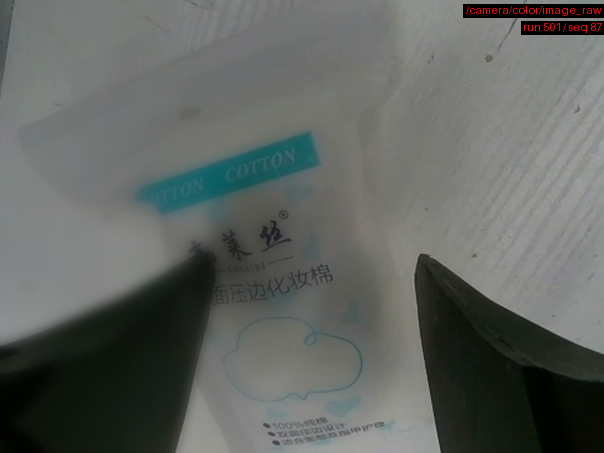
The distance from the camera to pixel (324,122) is 13.7 centimetres.
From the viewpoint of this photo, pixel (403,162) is 17.0 centimetres away.
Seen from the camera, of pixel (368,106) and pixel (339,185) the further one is pixel (368,106).
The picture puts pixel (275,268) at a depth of 14.5 centimetres.
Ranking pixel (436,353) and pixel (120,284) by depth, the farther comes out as pixel (120,284).
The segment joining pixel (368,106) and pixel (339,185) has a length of 4.0 centimetres.
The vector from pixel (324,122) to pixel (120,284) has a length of 12.5 centimetres.
